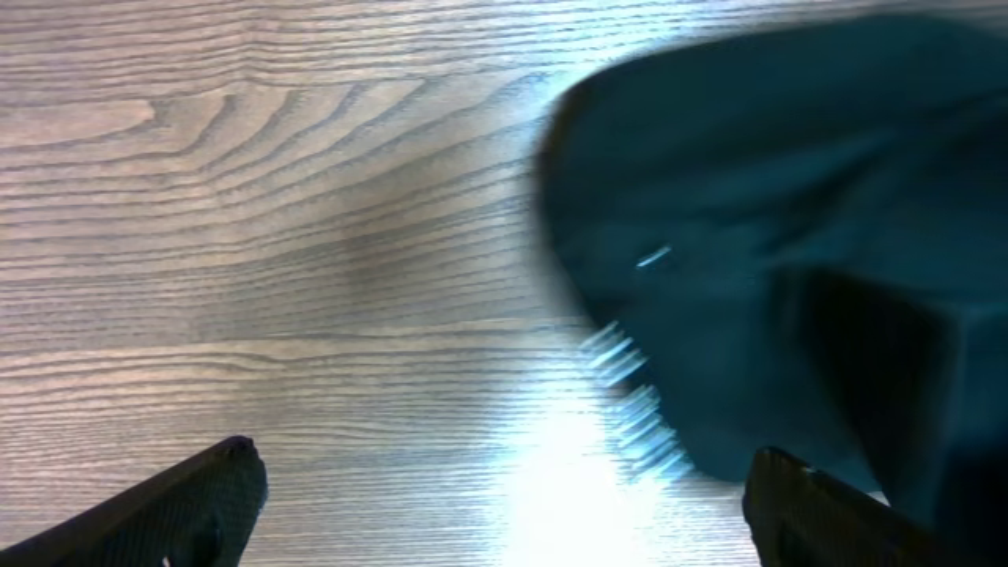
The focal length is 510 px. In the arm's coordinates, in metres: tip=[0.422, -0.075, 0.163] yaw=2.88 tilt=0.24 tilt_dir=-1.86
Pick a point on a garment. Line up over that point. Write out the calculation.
Garment: pixel (785, 156)
Going straight down, the gripper lands at: (503, 282)
Gap right in the image ≈ 0.137 m
Gap up in the image ≈ 0.064 m
Image right, in the arm's axes = (cos(yaw), sin(yaw)) = (cos(2.88), sin(2.88)) = (-0.966, 0.259)
Image up, in the arm's axes = (-sin(yaw), cos(yaw)) = (-0.259, -0.966)
Move = gap right × image right + gap up × image up = 0.137 × (-0.966, 0.259) + 0.064 × (-0.259, -0.966) = (-0.149, -0.026) m
New position = tip + move = (0.422, -0.075) + (-0.149, -0.026) = (0.273, -0.101) m
Length of the move = √((-0.149)² + (-0.026)²) = 0.151 m
Lined up before the move (within 0.02 m)? 0.151 ≥ 0.02, so no
